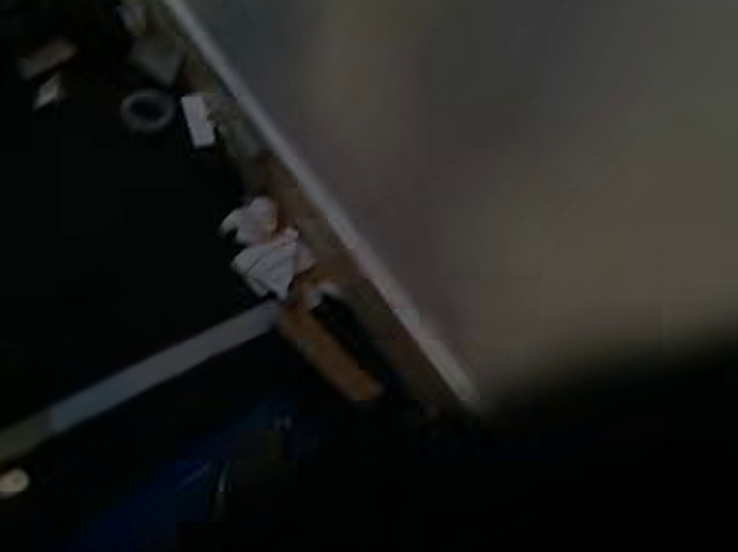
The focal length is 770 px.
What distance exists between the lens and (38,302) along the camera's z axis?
0.732 metres

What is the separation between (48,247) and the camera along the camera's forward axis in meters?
0.762

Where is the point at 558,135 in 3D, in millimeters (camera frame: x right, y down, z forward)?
(103, -77, 435)

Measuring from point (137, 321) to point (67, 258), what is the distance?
0.104 metres

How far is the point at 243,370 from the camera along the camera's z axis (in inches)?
28.90

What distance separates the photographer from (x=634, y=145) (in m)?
0.392

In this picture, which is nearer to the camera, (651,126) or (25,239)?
(651,126)

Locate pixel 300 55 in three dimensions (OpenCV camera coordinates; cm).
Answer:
(-6.1, -18.8, 65.6)

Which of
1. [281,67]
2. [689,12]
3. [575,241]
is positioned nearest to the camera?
[689,12]

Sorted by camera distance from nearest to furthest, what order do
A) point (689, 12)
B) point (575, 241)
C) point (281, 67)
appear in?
1. point (689, 12)
2. point (575, 241)
3. point (281, 67)

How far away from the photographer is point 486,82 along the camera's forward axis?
0.467 m

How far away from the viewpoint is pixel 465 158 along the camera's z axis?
0.522 metres

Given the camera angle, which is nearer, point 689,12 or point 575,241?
point 689,12

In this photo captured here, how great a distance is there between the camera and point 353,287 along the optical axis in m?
0.756

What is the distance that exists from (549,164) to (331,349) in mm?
358

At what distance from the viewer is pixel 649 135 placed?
0.382 metres

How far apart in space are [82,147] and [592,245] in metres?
0.599

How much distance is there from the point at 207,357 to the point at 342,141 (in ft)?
0.812

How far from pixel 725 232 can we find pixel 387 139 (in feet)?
0.941

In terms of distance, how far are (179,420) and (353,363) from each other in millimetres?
176

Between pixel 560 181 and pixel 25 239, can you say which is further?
pixel 25 239

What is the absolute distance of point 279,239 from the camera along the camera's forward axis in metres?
0.790

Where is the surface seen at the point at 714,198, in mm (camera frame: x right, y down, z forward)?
(157, -35, 368)
